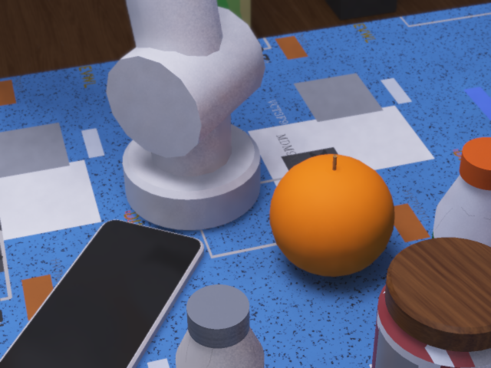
Q: What depth would a depth sensor at the camera report for the point at x=173, y=352?
A. 206.6 inches
B. 48.7 inches
C. 23.6 inches
D. 100.3 inches
A: C
Q: The point at x=79, y=333 — depth?
A. 16.2 inches
B. 23.7 inches
A: B
Q: Quick check: how far is the point at x=228, y=349 from the point at x=293, y=168?
A. 3.8 inches
B. 7.7 inches
C. 0.9 inches
D. 1.9 inches
A: B
Q: How far back from the lens is the point at x=82, y=246?
A. 46.6 inches
B. 26.7 inches
A: B
Q: Depth of the point at x=369, y=221 from the viewer?
A. 24.0 inches
B. 7.0 inches
C. 12.9 inches
A: A
Q: I need the actual distance from the point at x=293, y=242 to the point at x=173, y=352, not the on-screen one.
A. 3.9 inches
B. 8.6 inches
C. 1.8 inches
D. 0.8 inches
A: A
